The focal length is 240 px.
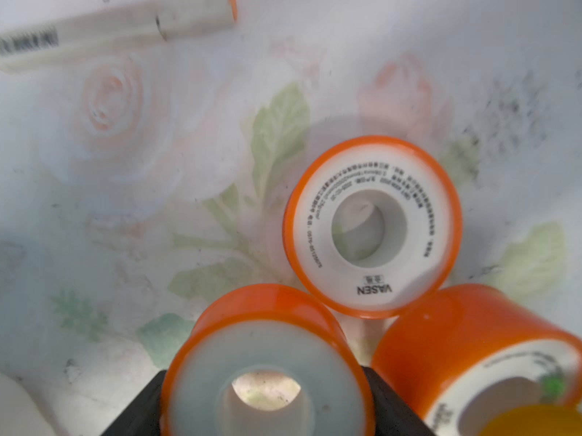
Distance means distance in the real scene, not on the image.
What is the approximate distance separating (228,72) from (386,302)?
0.13m

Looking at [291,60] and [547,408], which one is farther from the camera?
[291,60]

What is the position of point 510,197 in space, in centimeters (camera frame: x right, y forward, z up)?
(10.3, 13.1, 0.9)

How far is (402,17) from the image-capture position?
12.9cm

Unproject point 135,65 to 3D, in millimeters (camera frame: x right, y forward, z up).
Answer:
(-80, 120, 72)

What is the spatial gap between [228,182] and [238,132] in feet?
0.08

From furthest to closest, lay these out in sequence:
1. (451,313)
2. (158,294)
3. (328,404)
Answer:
(158,294) → (451,313) → (328,404)

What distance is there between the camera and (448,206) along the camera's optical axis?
4.34 inches

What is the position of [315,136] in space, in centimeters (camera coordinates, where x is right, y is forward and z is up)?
(1.1, 12.6, 3.7)

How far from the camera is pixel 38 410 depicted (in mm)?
116

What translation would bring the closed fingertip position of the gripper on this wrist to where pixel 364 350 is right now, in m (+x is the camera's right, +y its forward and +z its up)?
(0.047, 0.034, -0.007)

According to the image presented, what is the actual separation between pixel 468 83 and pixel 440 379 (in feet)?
0.40

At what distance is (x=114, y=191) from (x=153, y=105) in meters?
0.05

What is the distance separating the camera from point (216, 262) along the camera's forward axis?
12.3 cm

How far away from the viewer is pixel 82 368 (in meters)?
0.12

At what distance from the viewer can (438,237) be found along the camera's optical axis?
0.361ft

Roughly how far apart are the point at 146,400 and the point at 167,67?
0.14m

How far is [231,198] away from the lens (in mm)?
124

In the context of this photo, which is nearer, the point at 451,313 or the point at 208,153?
the point at 451,313

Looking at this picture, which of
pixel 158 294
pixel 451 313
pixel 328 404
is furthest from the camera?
pixel 158 294

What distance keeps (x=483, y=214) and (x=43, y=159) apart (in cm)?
22.7

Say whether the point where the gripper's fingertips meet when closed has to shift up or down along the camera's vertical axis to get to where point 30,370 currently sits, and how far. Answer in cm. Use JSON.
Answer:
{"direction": "down", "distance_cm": 2.4}

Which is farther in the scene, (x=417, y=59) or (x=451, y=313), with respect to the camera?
(x=417, y=59)

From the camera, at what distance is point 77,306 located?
119 mm

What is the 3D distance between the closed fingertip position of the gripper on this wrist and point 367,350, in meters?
0.06

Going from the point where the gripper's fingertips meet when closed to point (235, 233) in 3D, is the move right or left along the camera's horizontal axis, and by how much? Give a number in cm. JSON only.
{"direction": "left", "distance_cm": 1.9}

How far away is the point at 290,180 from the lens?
0.12 m
